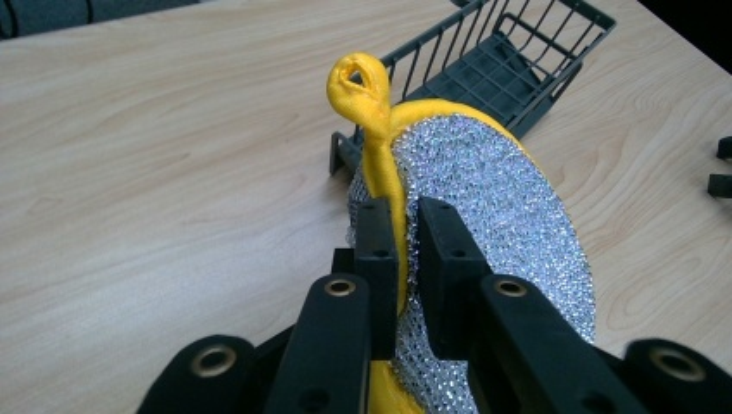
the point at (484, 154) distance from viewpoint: 13 centimeters.
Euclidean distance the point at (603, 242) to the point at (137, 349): 37 centimeters.
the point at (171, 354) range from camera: 24 centimeters.
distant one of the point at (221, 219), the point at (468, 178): The point at (221, 219).
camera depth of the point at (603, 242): 33 centimeters.
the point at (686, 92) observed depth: 44 centimeters.
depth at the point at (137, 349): 23 centimeters.
